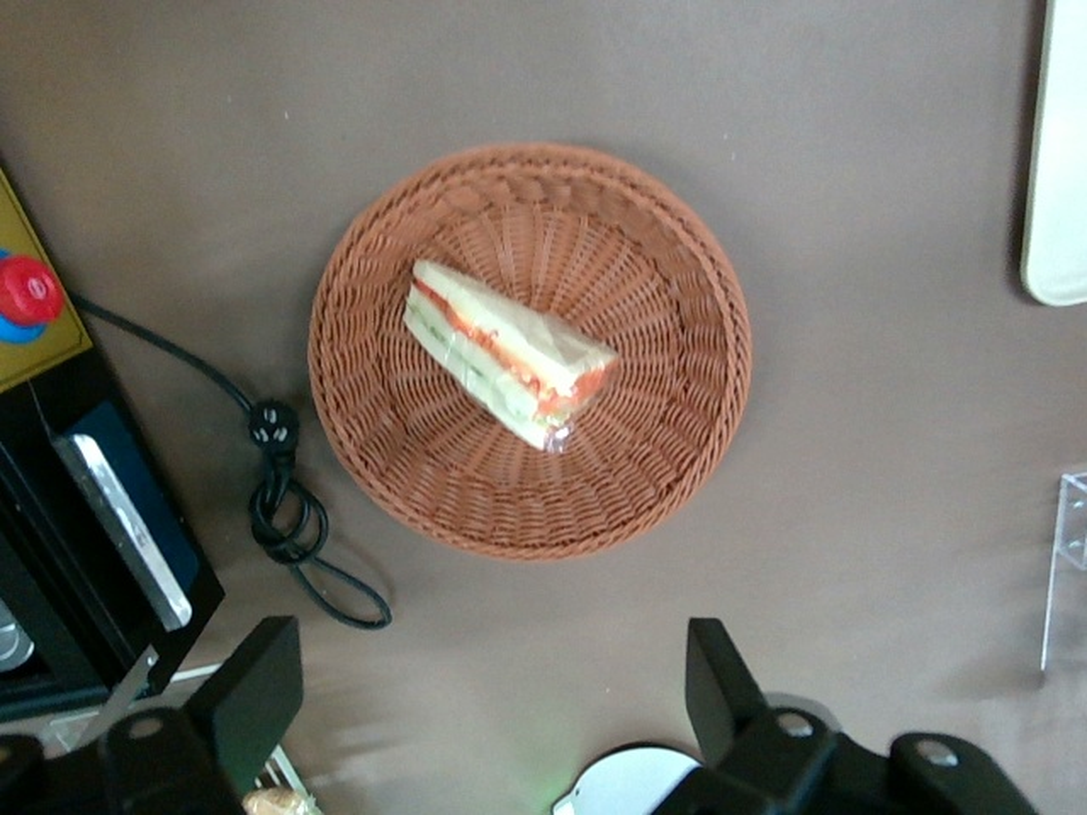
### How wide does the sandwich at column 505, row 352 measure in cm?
6.3

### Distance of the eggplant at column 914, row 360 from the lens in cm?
not visible

